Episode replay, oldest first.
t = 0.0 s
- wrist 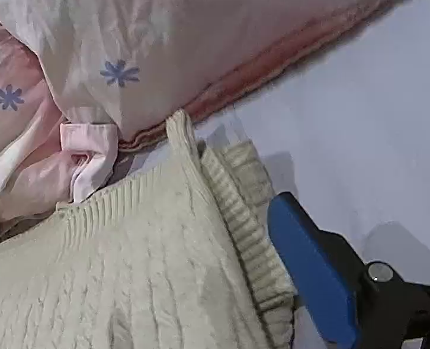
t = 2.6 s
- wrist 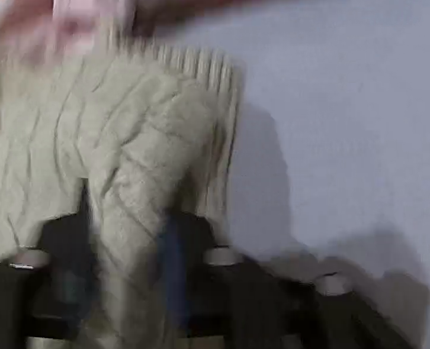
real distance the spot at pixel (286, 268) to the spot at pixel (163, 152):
60 mm
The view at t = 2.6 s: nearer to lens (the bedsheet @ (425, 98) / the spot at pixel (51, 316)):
the spot at pixel (51, 316)
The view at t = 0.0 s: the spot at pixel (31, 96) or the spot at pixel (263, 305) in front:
the spot at pixel (263, 305)
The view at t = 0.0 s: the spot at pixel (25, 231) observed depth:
296 mm
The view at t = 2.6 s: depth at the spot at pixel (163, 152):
117 mm
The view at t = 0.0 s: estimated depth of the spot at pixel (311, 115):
205 mm
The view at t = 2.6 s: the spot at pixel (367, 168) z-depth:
127 mm
